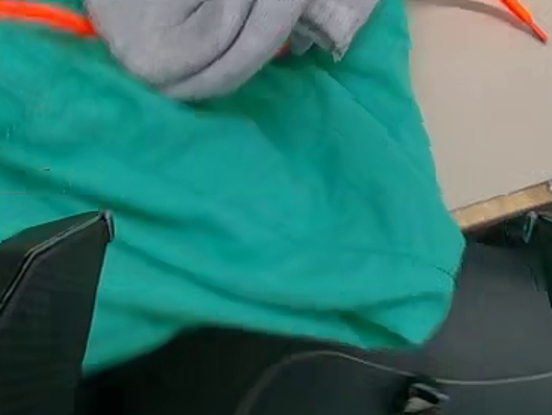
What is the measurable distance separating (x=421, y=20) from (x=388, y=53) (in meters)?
0.035

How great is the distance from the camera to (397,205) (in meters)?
0.201

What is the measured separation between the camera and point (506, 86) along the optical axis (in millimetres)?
235

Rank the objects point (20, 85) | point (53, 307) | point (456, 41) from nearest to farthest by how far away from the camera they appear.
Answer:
point (53, 307)
point (20, 85)
point (456, 41)

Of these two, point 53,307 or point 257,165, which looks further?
point 257,165

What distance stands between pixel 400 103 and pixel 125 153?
0.103 metres

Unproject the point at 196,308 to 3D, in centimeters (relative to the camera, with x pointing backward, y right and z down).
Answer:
(-18.3, -2.4, 3.1)

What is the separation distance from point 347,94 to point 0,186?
0.120m

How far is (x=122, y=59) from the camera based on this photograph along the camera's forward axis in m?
0.183

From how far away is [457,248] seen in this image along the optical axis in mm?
202

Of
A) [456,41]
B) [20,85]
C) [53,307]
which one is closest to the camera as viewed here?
[53,307]

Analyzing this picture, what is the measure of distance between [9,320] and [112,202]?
4.66 inches

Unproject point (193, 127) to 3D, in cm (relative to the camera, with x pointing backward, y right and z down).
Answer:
(-19.3, -2.7, -2.6)

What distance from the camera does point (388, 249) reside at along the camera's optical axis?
0.198m

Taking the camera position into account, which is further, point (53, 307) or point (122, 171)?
point (122, 171)

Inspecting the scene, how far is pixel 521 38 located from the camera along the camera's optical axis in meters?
0.241

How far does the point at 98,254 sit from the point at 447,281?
0.418 ft

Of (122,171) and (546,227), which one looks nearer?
(546,227)

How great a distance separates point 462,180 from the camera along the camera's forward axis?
228mm

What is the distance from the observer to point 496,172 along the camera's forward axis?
22.9 cm

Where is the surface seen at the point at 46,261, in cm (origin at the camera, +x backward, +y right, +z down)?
(-8.0, -3.0, 0.7)

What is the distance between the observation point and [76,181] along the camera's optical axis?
18.0 centimetres

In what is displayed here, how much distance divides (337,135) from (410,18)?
0.076 m
